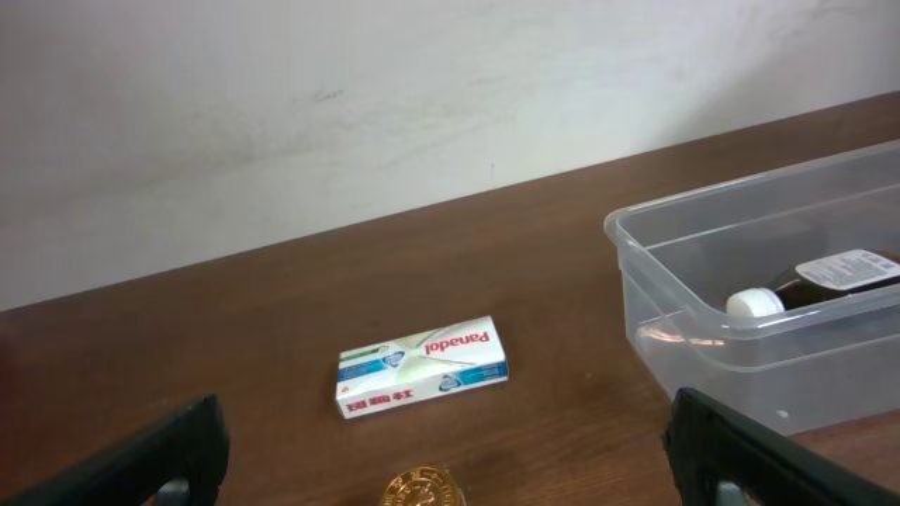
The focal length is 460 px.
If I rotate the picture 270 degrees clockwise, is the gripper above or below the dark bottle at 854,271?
below
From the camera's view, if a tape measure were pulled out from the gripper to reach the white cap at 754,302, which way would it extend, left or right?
right
